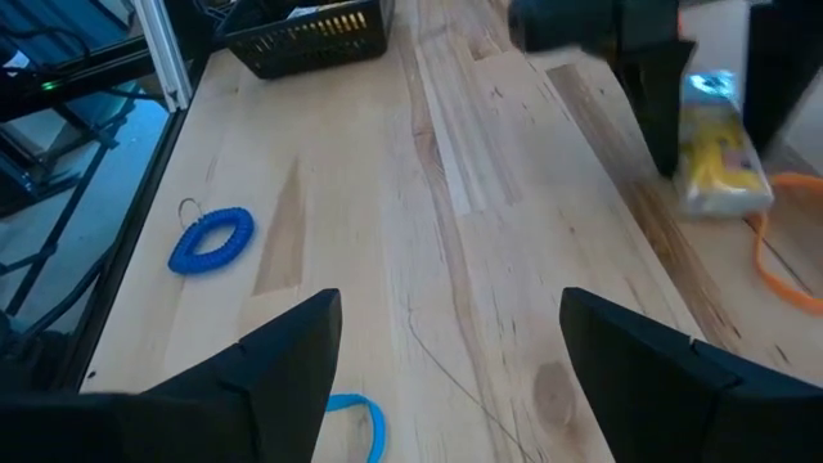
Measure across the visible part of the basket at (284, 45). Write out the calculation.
Physical size ≈ 14.0 cm
Opposite edges: (225, 39), (387, 39)
Apparent size = 387 - 225 = 162 px
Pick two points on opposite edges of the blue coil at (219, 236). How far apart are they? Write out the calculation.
Physical size ≈ 5.7 cm
Opposite edges: (175, 272), (248, 213)
Apparent size = √((248 - 175)² + (272 - 213)²) = 94 px
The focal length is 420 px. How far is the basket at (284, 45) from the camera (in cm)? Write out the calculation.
Distance from the camera = focal length · physical size / apparent size = 420 · 14.0 / 162 = 36.3 cm
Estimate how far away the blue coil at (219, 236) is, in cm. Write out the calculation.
Distance from the camera = focal length · physical size / apparent size = 420 · 5.7 / 94 = 25.5 cm
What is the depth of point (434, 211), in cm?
24.7
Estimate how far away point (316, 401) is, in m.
0.086
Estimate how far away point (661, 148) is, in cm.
20.6
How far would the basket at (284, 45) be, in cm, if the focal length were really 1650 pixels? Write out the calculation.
Distance from the camera = focal length · physical size / apparent size = 1650 · 14.0 / 162 = 142.6 cm
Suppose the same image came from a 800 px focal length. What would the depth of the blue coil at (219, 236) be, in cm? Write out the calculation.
Distance from the camera = focal length · physical size / apparent size = 800 · 5.7 / 94 = 48.5 cm
